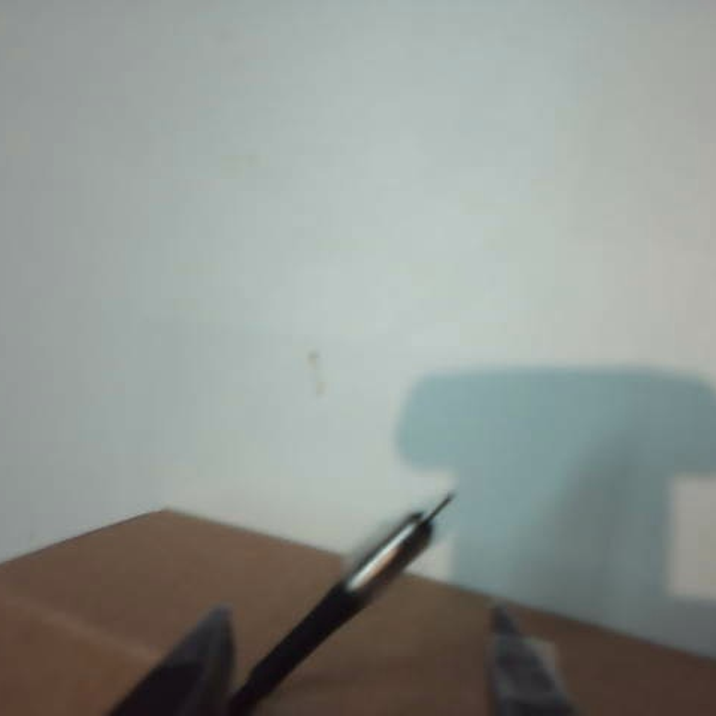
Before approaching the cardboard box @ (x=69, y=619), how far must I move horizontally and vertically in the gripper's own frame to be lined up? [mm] The alignment correction needed for the cardboard box @ (x=69, y=619) in the gripper frame is 72mm to the left and 47mm down.
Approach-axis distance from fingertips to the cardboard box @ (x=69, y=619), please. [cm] The approach depth from the fingertips to the cardboard box @ (x=69, y=619) is about 4.1cm.
